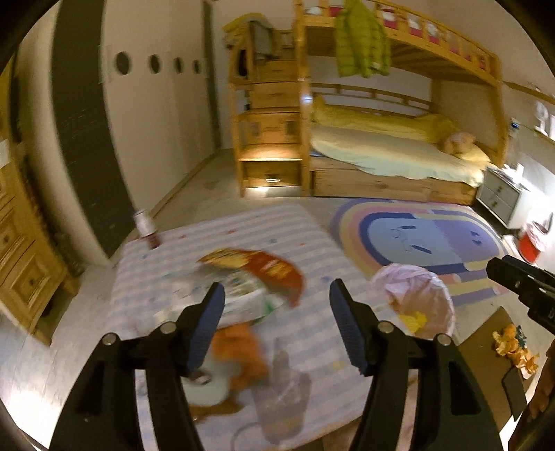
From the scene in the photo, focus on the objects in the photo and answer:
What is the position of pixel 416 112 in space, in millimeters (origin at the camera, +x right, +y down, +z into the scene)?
(1862, -1623, 2047)

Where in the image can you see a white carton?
[239,302]

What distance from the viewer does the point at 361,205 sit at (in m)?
1.326

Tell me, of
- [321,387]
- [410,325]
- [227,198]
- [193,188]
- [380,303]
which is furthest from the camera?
[193,188]

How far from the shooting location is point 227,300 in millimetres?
223

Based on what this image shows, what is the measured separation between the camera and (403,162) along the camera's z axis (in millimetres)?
1190

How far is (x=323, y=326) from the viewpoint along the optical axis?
27.0 cm

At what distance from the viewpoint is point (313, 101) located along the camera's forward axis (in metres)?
1.784

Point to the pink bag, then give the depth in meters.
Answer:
[416, 295], 0.528 meters

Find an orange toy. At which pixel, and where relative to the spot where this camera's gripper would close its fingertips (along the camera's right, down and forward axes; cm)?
[239,350], offset (-4.2, 9.7, 8.5)

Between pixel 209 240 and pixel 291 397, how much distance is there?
0.337 metres

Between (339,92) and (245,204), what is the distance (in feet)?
6.314

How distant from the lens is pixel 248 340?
0.220m

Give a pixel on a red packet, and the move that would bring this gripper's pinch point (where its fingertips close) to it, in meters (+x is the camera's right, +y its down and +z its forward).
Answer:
[274, 271], offset (-0.003, 0.016, 0.165)

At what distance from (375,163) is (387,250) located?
598 millimetres

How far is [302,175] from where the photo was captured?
136.8 centimetres

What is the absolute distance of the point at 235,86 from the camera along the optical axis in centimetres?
108.5

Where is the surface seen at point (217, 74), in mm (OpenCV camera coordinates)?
(-736, -1998, 2044)

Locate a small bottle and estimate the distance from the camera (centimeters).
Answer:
(146, 226), 38.8 centimeters

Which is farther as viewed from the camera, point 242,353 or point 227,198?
point 227,198

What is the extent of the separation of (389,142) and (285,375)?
1772 mm

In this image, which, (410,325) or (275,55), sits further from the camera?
(275,55)
